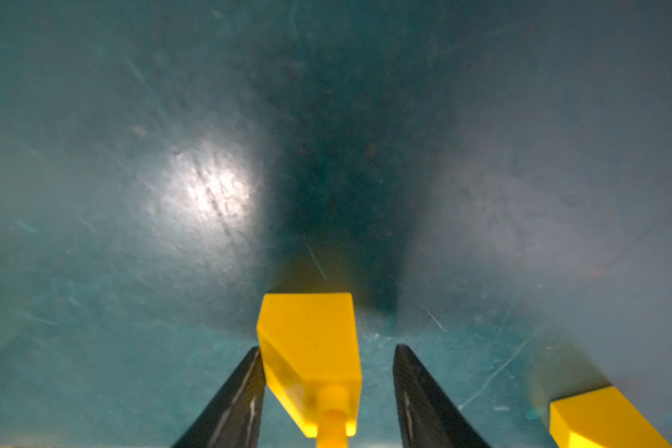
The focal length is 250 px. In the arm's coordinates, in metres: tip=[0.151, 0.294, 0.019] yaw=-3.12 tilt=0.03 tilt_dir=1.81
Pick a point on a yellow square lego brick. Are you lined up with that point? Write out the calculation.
Yellow square lego brick: at (311, 350)
Where the gripper would land: (324, 363)
Error right in the picture ≈ -0.004 m
Error up in the picture ≈ 0.023 m
Picture right, in the arm's axes = (cos(yaw), sin(yaw)) = (cos(-3.12), sin(-3.12)) = (-1.000, -0.022)
Picture up, in the arm's axes = (-sin(yaw), cos(yaw)) = (0.022, -1.000)
Move = error right × picture right + error up × picture up = -0.004 × (-1.000, -0.022) + 0.023 × (0.022, -1.000) = (0.005, -0.023) m
New position = tip + move = (0.151, 0.294) + (0.005, -0.023) = (0.156, 0.271) m
Distance to move = √(0.005² + (-0.023)²) = 0.024 m
Lined up (within 0.02 m)? 0.024 ≥ 0.02, so no
